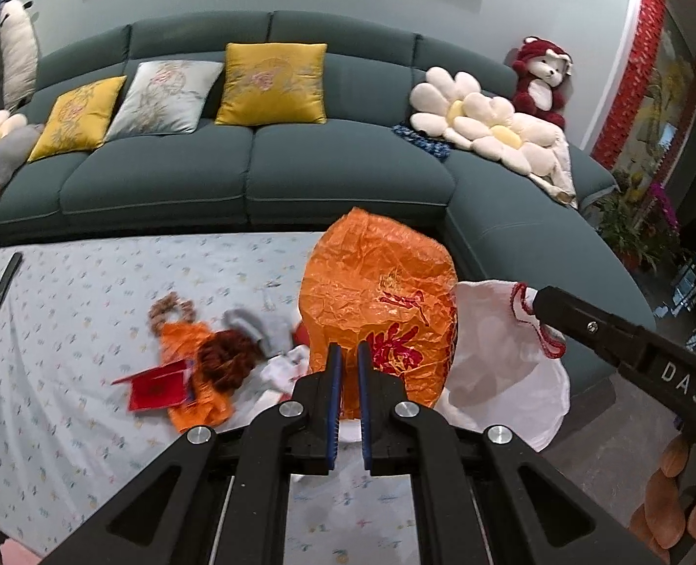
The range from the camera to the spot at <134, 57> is 84.3 centimetres.
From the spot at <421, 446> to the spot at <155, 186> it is 96.1 centimetres.
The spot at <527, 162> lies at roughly 110.6 centimetres from the camera.
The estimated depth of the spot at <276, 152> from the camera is 88.6 centimetres.
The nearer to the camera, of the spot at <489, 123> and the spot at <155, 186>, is the spot at <155, 186>.
